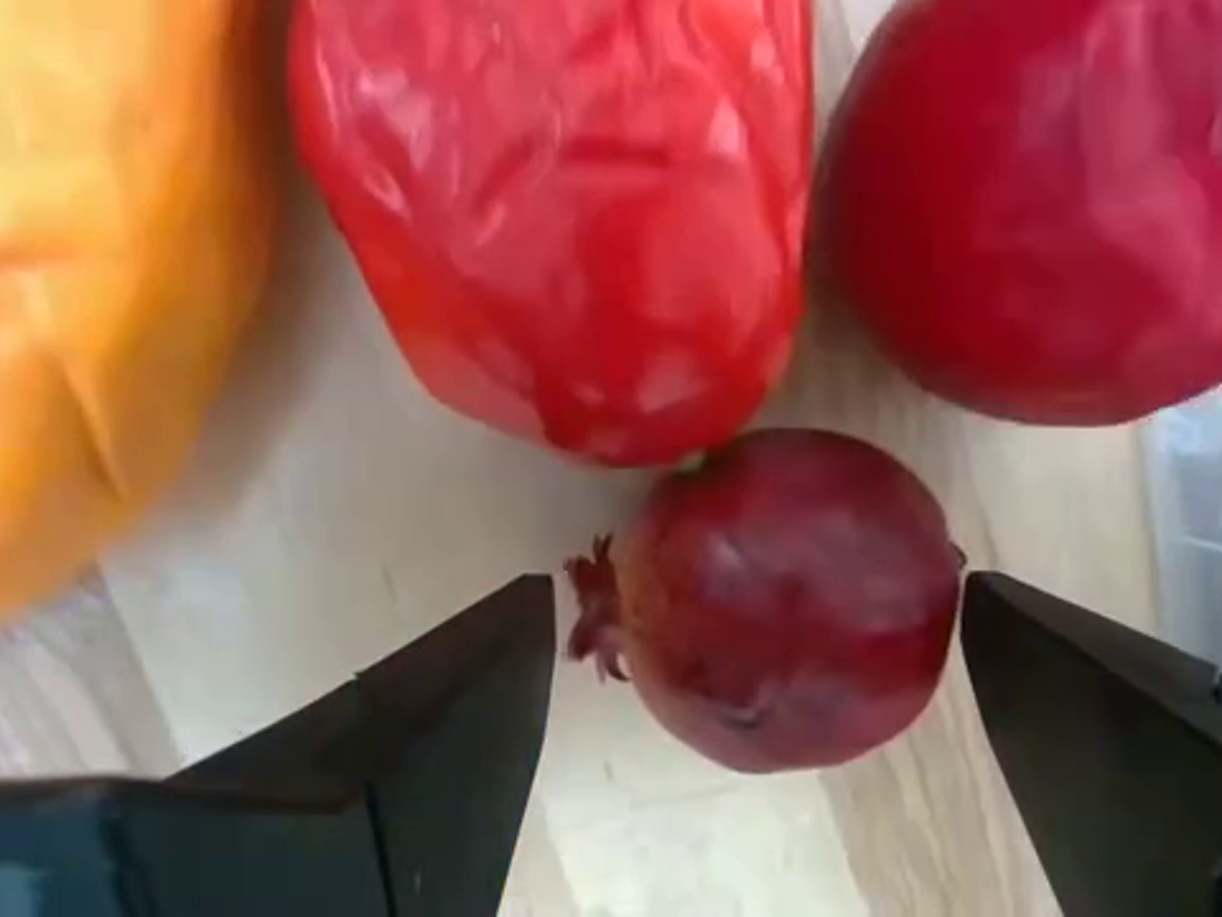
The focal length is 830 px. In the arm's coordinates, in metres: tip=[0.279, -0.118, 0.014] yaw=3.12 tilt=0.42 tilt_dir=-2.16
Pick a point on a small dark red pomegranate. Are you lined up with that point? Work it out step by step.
Small dark red pomegranate: pixel (765, 599)
Where the gripper would land: (772, 611)
Offset right in the picture ≈ -0.003 m
Offset up in the picture ≈ 0.003 m
Picture right, in the arm's axes = (cos(yaw), sin(yaw)) = (cos(3.12), sin(3.12)) = (-1.000, 0.022)
Picture up, in the arm's axes = (-sin(yaw), cos(yaw)) = (-0.022, -1.000)
Move = offset right * picture right + offset up * picture up = -0.003 * (-1.000, 0.022) + 0.003 * (-0.022, -1.000) = (0.003, -0.003) m
New position = tip + move = (0.279, -0.118) + (0.003, -0.003) = (0.282, -0.121) m
Distance to move = sqrt(0.003^2 + (-0.003)^2) = 0.004 m
Lined up (within 0.02 m)? 0.004 < 0.02, so yes
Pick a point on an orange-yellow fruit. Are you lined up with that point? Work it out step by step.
Orange-yellow fruit: pixel (29, 304)
Where the gripper would land: (772, 611)
Offset right in the picture ≈ -0.078 m
Offset up in the picture ≈ 0.035 m
Picture right, in the arm's axes = (cos(yaw), sin(yaw)) = (cos(3.12), sin(3.12)) = (-1.000, 0.022)
Picture up, in the arm's axes = (-sin(yaw), cos(yaw)) = (-0.022, -1.000)
Move = offset right * picture right + offset up * picture up = -0.078 * (-1.000, 0.022) + 0.035 * (-0.022, -1.000) = (0.077, -0.037) m
New position = tip + move = (0.279, -0.118) + (0.077, -0.037) = (0.356, -0.155) m
Distance to move = sqrt(0.077^2 + (-0.037)^2) = 0.085 m
Lined up (within 0.02 m)? 0.085 >= 0.02, so no
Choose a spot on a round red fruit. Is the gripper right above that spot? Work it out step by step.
Round red fruit: pixel (1085, 207)
Where the gripper would land: (772, 611)
Offset right in the picture ≈ 0.030 m
Offset up in the picture ≈ 0.049 m
Picture right, in the arm's axes = (cos(yaw), sin(yaw)) = (cos(3.12), sin(3.12)) = (-1.000, 0.022)
Picture up, in the arm's axes = (-sin(yaw), cos(yaw)) = (-0.022, -1.000)
Move = offset right * picture right + offset up * picture up = 0.030 * (-1.000, 0.022) + 0.049 * (-0.022, -1.000) = (-0.031, -0.048) m
New position = tip + move = (0.279, -0.118) + (-0.031, -0.048) = (0.248, -0.166) m
Distance to move = sqrt((-0.031)^2 + (-0.048)^2) = 0.057 m
Lined up (within 0.02 m)? 0.057 >= 0.02, so no
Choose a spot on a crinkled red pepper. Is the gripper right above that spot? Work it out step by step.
Crinkled red pepper: pixel (563, 217)
Where the gripper would land: (772, 611)
Offset right in the picture ≈ -0.029 m
Offset up in the picture ≈ 0.045 m
Picture right, in the arm's axes = (cos(yaw), sin(yaw)) = (cos(3.12), sin(3.12)) = (-1.000, 0.022)
Picture up, in the arm's axes = (-sin(yaw), cos(yaw)) = (-0.022, -1.000)
Move = offset right * picture right + offset up * picture up = -0.029 * (-1.000, 0.022) + 0.045 * (-0.022, -1.000) = (0.028, -0.046) m
New position = tip + move = (0.279, -0.118) + (0.028, -0.046) = (0.307, -0.164) m
Distance to move = sqrt(0.028^2 + (-0.046)^2) = 0.054 m
Lined up (within 0.02 m)? 0.054 >= 0.02, so no
